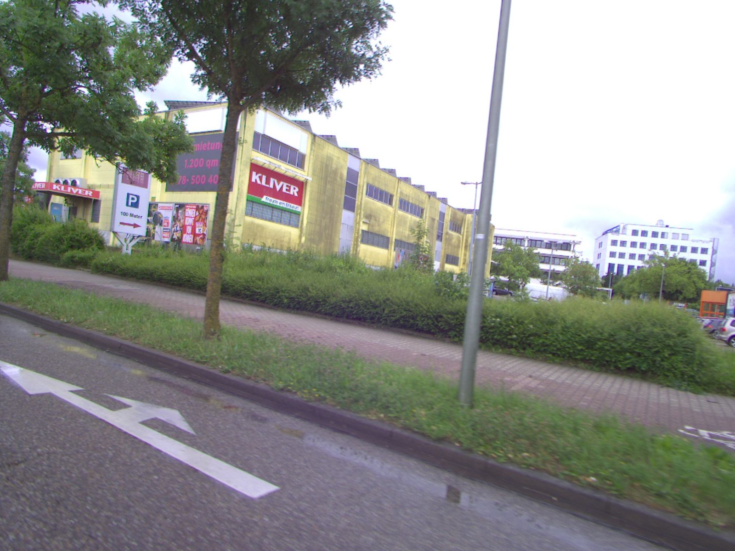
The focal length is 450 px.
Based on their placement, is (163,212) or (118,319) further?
(163,212)

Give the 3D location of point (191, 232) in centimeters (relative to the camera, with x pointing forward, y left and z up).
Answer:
(3063, 1165, 273)

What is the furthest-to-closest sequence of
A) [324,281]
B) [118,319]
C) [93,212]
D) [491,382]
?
1. [93,212]
2. [324,281]
3. [118,319]
4. [491,382]

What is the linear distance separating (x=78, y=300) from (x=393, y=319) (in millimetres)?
7289

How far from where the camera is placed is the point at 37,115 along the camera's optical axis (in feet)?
43.5

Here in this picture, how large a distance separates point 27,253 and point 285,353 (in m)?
24.0

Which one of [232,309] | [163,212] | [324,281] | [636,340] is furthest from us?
[163,212]

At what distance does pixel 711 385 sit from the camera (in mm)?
8481

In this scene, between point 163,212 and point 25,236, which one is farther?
point 163,212

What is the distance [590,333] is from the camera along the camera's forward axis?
31.8ft

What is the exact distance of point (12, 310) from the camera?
958 centimetres

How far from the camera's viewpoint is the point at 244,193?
31138 millimetres

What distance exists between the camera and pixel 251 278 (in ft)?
50.6

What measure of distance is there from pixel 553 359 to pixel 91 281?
16.3m

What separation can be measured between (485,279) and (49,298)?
9638mm

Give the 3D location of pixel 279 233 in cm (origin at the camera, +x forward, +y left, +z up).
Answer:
(3467, 663, 309)

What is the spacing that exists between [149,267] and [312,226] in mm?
20327

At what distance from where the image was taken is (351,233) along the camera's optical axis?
4264cm

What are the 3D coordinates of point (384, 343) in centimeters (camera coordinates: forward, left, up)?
(993, -38, -145)

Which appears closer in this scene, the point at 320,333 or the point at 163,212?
the point at 320,333

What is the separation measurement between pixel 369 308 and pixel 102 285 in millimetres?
10103

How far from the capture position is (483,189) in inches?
211

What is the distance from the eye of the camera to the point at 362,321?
42.5 ft
